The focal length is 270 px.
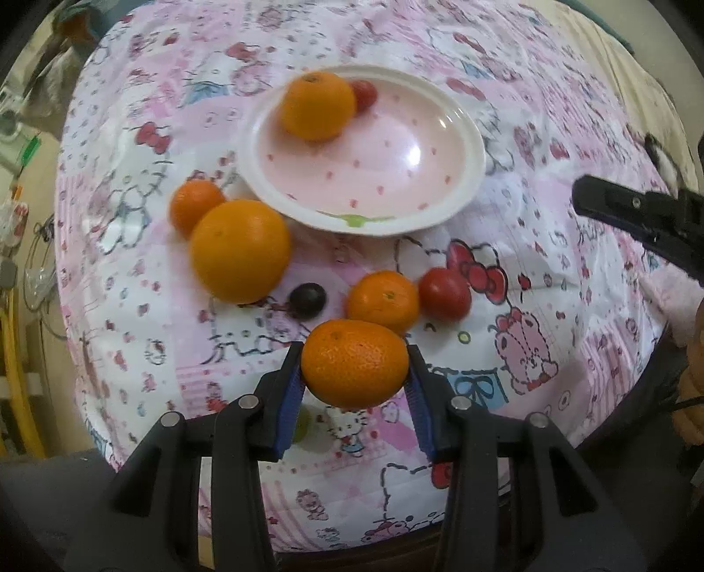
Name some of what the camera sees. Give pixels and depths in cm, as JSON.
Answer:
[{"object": "mandarin", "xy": [353, 362], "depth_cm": 9.4}, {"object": "tablecloth", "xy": [527, 272], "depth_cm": 18.3}]

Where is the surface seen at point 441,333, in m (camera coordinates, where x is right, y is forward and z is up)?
(0.060, 0.175, -0.034)

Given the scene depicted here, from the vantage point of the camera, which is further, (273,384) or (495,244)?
(495,244)

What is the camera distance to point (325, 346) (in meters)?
0.10

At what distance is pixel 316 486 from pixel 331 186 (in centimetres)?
21.1

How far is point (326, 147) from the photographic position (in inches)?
8.20

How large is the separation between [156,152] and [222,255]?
0.495ft

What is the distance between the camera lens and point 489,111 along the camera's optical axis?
0.722 ft

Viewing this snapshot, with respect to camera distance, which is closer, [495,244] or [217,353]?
[217,353]

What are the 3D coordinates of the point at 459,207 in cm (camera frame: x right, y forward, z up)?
(7.2, 17.0, 5.1)

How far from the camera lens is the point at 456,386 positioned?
15.9cm

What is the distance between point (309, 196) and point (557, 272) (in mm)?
208

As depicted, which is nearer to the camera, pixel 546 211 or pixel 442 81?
pixel 546 211

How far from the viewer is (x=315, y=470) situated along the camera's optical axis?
0.14 metres

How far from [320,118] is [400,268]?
0.13 m

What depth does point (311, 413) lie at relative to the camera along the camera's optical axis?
15.2 cm

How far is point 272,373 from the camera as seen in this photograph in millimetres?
95

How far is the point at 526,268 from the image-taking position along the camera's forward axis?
18.3 cm
